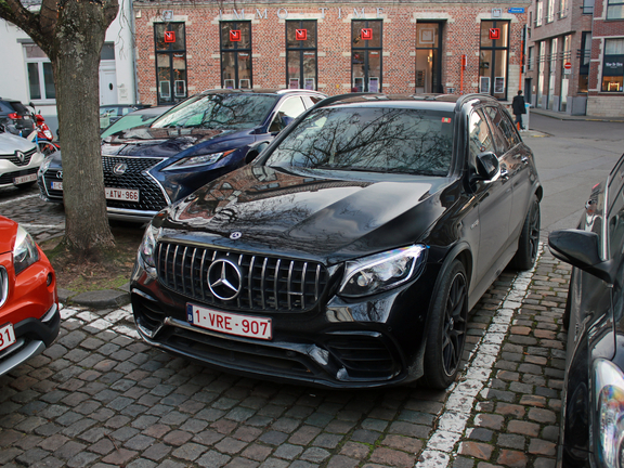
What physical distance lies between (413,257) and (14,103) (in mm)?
17729

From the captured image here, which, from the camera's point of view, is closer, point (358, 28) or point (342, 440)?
point (342, 440)

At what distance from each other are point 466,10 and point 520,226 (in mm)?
25865

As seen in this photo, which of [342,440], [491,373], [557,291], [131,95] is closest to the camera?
[342,440]

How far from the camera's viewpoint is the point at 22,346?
3.45 m

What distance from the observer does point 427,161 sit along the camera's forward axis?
4228mm

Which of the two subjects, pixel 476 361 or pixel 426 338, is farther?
pixel 476 361

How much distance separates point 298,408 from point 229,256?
0.98 metres

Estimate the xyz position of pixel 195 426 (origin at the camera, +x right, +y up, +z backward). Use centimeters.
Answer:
(-63, -105, -327)

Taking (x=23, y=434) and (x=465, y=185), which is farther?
(x=465, y=185)

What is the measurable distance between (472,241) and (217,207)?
166 cm

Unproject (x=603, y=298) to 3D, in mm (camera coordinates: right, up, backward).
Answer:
(1162, -257, -2395)

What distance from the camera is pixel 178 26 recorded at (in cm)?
2918

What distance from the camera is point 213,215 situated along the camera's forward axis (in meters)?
3.65

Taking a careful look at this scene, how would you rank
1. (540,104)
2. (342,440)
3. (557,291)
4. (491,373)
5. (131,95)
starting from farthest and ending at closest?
1. (540,104)
2. (131,95)
3. (557,291)
4. (491,373)
5. (342,440)

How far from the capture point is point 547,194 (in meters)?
10.5

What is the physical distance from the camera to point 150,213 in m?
6.45

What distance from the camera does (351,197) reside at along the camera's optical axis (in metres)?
3.68

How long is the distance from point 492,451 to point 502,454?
5 cm

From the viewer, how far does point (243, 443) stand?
310 cm

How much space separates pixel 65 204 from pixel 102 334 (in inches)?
71.0

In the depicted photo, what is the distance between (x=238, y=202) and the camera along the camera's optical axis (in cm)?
380

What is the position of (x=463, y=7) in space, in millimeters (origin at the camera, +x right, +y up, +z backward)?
(7143, 10726, -28419)
